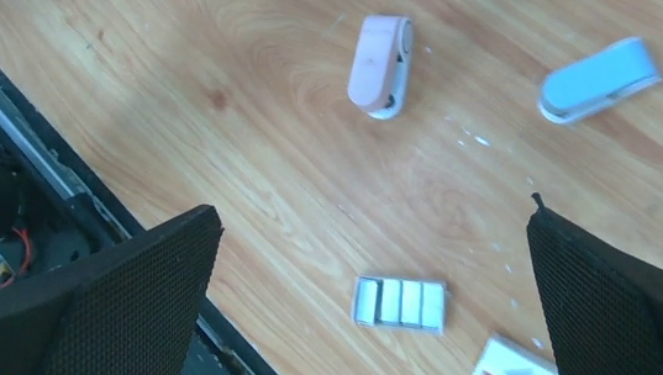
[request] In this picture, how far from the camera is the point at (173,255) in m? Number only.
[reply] 0.126
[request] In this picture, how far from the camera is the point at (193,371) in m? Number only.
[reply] 0.408
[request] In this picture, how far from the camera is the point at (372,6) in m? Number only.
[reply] 0.356
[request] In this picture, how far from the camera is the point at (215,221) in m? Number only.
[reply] 0.156
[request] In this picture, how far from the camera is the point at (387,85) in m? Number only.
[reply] 0.316
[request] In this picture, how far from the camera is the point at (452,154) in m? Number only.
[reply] 0.333
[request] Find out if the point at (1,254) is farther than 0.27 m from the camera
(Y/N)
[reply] Y
